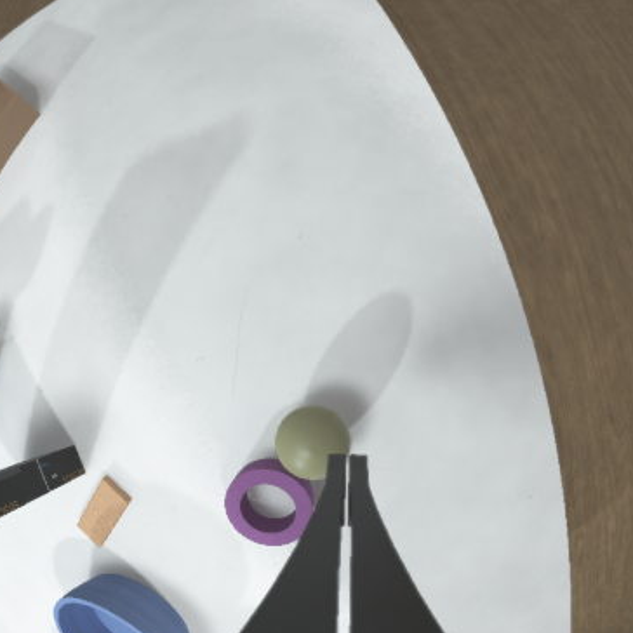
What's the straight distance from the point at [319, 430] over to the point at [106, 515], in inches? approximately 6.8 inches
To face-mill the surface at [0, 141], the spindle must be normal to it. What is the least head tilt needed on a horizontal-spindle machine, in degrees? approximately 0 deg
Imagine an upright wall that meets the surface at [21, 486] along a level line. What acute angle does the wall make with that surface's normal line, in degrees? approximately 90 deg
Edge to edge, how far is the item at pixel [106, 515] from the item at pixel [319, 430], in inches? approximately 4.7 inches
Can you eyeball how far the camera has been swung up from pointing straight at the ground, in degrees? approximately 5 deg
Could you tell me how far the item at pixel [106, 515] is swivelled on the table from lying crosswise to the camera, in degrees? approximately 51 deg
